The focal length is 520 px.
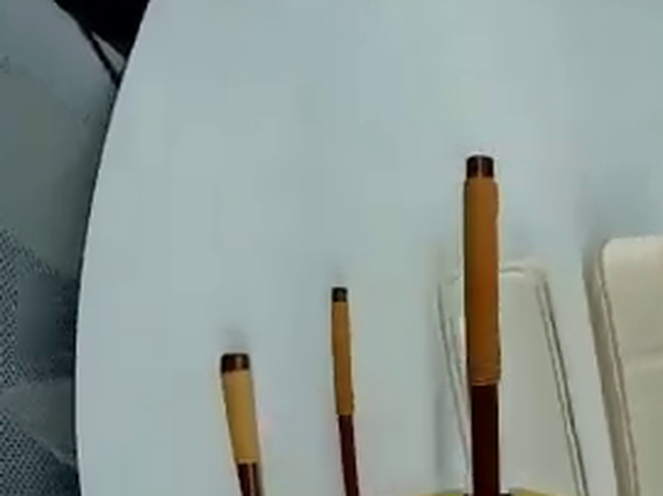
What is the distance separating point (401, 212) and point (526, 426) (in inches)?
5.07

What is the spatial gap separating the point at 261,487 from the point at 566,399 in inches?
6.19

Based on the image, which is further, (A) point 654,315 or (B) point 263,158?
(B) point 263,158

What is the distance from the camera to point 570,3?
0.315 metres

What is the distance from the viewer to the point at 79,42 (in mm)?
331

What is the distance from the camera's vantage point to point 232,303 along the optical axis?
276 millimetres

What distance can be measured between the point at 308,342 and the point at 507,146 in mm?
155

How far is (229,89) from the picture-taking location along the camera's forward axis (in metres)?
0.329

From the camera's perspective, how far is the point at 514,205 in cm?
26.8

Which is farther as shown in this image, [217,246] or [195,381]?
[217,246]

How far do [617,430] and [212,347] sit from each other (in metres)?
0.211

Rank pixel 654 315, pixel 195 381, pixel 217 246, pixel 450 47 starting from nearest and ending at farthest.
pixel 654 315 → pixel 195 381 → pixel 217 246 → pixel 450 47

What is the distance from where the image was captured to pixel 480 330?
122mm

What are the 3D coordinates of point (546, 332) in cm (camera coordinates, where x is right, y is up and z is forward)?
(10.6, -4.3, 24.0)

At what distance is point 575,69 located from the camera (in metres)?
0.293

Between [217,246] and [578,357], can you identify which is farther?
[217,246]

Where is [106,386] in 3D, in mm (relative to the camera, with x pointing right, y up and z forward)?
(-134, -76, 273)

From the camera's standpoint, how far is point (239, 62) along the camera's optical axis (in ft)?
1.105

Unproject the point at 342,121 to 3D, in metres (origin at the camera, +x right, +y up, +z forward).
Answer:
(0.005, 0.075, 0.304)

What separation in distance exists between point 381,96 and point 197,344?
17.8 centimetres

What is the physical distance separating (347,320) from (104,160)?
0.203m

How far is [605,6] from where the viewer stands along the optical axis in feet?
1.017

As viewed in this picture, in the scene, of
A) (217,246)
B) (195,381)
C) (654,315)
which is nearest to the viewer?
(654,315)
